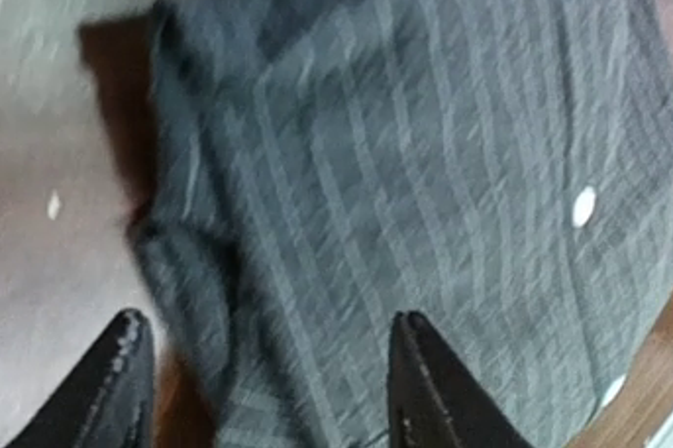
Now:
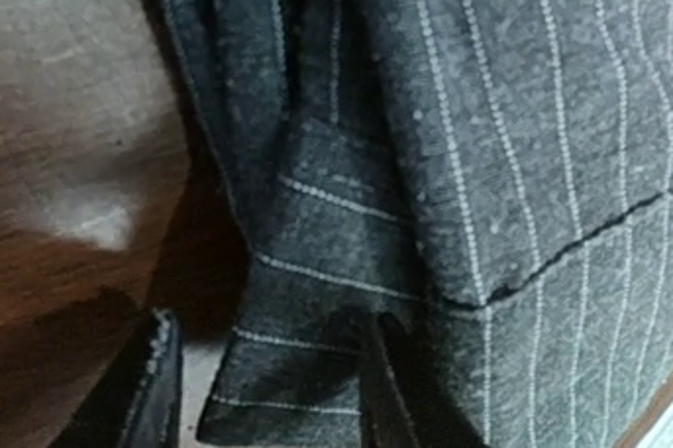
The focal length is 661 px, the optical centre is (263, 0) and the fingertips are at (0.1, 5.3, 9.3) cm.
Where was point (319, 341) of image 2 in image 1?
out of view
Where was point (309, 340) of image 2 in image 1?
out of view
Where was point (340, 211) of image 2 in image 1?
[260, 410]
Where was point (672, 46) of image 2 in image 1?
[481, 299]
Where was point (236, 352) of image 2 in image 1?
out of view
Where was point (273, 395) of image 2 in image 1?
out of view
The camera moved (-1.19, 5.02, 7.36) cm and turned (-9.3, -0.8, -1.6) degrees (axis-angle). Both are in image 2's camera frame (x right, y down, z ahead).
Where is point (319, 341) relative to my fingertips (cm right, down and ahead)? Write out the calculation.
Match in image 1: out of view, so can't triangulate
Estimated depth ≈ 8.9 cm
Right of the camera ≈ 0.8 cm
Down from the camera ≈ 5.1 cm
From the fingertips = (right, down, depth) - fingertips = (0.8, 5.1, 8.9) - (0.1, 5.3, 9.3) = (0.7, -0.2, -0.4) cm
Would the fingertips close on that exact spot? yes
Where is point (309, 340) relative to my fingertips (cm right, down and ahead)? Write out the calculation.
Match in image 1: out of view, so can't triangulate
Estimated depth ≈ 8.9 cm
Right of the camera ≈ 0.7 cm
Down from the camera ≈ 5.0 cm
From the fingertips = (right, down, depth) - fingertips = (0.7, 5.0, 8.9) - (0.1, 5.3, 9.3) = (0.6, -0.3, -0.4) cm
Would the fingertips close on that exact spot? yes
